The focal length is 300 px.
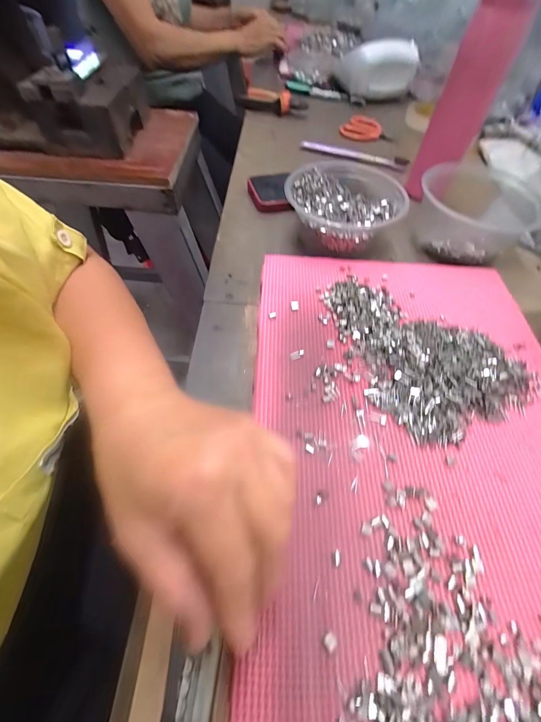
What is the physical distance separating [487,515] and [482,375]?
0.105m

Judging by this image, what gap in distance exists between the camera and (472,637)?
166 mm

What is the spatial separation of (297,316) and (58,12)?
24.57 inches

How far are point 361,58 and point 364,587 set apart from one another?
89.8 cm

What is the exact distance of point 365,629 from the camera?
0.167m

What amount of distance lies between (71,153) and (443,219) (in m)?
0.628

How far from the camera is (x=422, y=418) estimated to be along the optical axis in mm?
235

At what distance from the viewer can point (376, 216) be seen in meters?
0.343

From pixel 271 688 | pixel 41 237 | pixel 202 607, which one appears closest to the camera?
pixel 202 607

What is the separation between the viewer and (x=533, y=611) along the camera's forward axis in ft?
0.577

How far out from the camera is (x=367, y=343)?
0.893 feet

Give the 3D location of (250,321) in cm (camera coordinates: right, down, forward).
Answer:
(-2.0, -4.0, 30.4)

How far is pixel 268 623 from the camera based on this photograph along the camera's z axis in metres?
0.167

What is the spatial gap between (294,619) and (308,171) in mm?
422

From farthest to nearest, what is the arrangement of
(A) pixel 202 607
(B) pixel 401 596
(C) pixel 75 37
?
(C) pixel 75 37
(B) pixel 401 596
(A) pixel 202 607

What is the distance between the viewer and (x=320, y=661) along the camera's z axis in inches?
6.26

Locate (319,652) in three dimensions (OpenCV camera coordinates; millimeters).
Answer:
(27, 157, 161)

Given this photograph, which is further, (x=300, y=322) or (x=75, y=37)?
(x=75, y=37)

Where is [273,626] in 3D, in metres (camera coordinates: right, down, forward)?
(0.002, 0.148, 0.167)

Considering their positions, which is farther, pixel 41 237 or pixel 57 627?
pixel 57 627

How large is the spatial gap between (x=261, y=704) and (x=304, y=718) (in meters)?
0.022

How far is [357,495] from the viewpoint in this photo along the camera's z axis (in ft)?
0.678

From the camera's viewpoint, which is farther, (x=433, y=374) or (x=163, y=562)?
(x=433, y=374)
